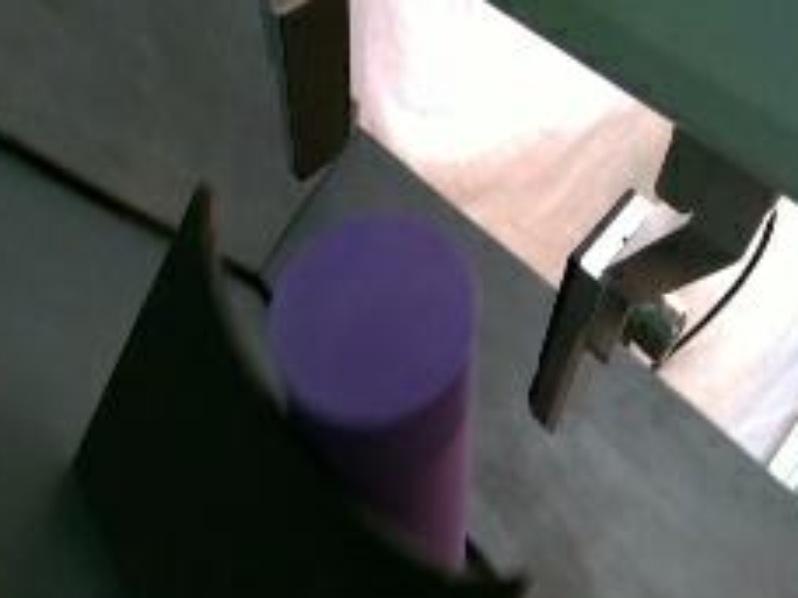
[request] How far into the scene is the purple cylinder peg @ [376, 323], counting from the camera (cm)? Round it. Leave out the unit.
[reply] 13
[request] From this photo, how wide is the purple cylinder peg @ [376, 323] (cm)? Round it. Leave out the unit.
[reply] 4
